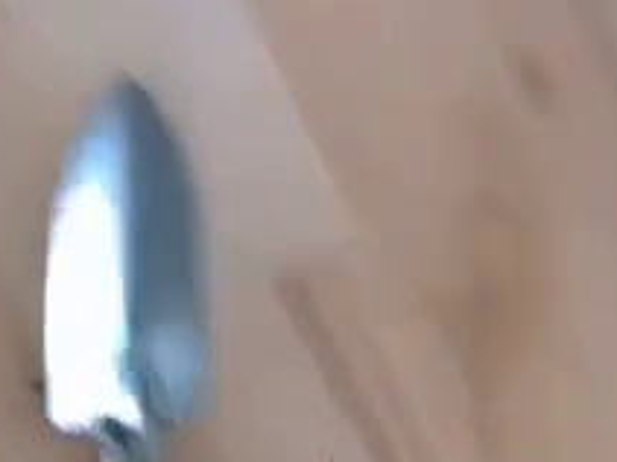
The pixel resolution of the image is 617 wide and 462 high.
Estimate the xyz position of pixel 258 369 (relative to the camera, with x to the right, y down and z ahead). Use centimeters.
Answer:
(-1.0, 2.8, 19.5)

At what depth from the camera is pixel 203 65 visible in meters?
0.191

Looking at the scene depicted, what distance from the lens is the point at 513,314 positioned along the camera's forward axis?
0.684 feet

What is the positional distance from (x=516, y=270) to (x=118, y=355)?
0.084 meters

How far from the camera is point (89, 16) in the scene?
18.5cm

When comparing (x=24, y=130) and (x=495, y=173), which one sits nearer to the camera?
(x=24, y=130)

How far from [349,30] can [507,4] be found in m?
0.032

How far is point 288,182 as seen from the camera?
0.196 m

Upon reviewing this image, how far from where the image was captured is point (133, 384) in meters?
0.186

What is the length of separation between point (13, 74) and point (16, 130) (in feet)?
0.035

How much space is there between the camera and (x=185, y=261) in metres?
0.190

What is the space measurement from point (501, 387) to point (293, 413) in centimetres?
4.4

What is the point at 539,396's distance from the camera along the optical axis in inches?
8.29

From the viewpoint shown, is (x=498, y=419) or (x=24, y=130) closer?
(x=24, y=130)

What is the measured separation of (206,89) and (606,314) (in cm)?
9.6

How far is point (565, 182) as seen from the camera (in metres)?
0.211

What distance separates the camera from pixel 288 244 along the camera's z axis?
0.643ft

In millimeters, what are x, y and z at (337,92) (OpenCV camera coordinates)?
(5, -27, 198)

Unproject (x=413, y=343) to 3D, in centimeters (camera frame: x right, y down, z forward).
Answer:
(2.1, 2.4, 20.3)

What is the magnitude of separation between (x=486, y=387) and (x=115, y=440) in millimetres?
78
